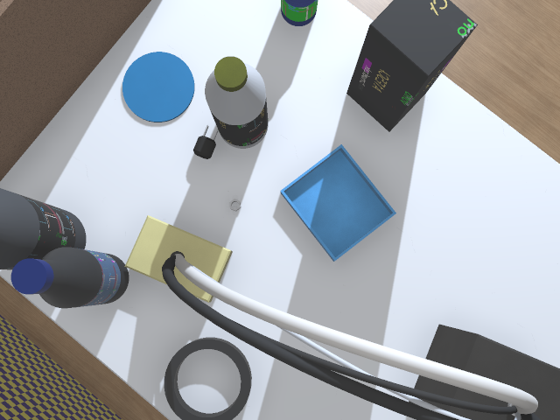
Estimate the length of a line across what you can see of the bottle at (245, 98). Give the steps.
Real span ≈ 5.8 cm
Edges: (212, 112), (265, 91)
Span in pixels = √((265 − 212)² + (112 − 91)²) = 57 px
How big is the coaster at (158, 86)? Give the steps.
Real span ≈ 8.7 cm
Edges: (133, 112), (183, 62)
Span in pixels = √((183 − 133)² + (112 − 62)²) = 71 px
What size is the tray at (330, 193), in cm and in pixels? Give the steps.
Real span ≈ 10.6 cm
Edges: (311, 168), (365, 237)
Span in pixels = √((365 − 311)² + (237 − 168)²) = 88 px
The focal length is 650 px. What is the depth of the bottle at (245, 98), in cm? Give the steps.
Distance = focal length × real span ÷ span in pixels = 650 × 5.8 ÷ 57 = 66.1 cm
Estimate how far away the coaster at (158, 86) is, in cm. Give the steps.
Distance = focal length × real span ÷ span in pixels = 650 × 8.7 ÷ 71 = 79.6 cm
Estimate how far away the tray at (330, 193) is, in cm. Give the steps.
Distance = focal length × real span ÷ span in pixels = 650 × 10.6 ÷ 88 = 78.3 cm
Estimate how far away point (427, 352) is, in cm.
76.3
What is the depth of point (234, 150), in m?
0.791
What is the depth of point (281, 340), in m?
0.765
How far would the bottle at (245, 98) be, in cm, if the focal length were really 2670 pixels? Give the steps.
Distance = focal length × real span ÷ span in pixels = 2670 × 5.8 ÷ 57 = 271.7 cm
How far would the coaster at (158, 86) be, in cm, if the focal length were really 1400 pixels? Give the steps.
Distance = focal length × real span ÷ span in pixels = 1400 × 8.7 ÷ 71 = 171.5 cm
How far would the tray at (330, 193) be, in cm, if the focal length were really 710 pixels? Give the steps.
Distance = focal length × real span ÷ span in pixels = 710 × 10.6 ÷ 88 = 85.5 cm
